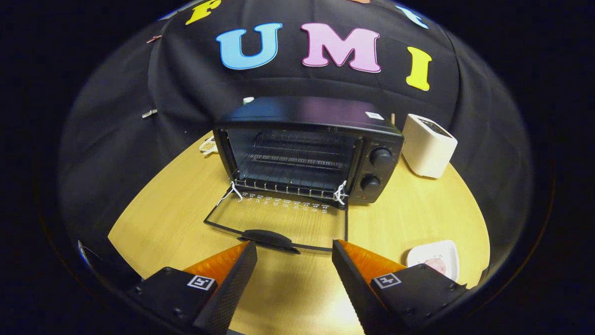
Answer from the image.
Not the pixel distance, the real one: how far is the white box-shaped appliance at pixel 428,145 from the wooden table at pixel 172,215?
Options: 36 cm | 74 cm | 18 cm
74 cm
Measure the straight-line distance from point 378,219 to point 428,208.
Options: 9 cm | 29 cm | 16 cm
16 cm
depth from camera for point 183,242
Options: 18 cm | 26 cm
26 cm
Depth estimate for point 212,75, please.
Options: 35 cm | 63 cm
63 cm
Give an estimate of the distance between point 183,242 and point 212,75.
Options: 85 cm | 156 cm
85 cm
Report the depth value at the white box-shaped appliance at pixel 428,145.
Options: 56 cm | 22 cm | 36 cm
36 cm
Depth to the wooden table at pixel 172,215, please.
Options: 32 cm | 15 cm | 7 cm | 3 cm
32 cm
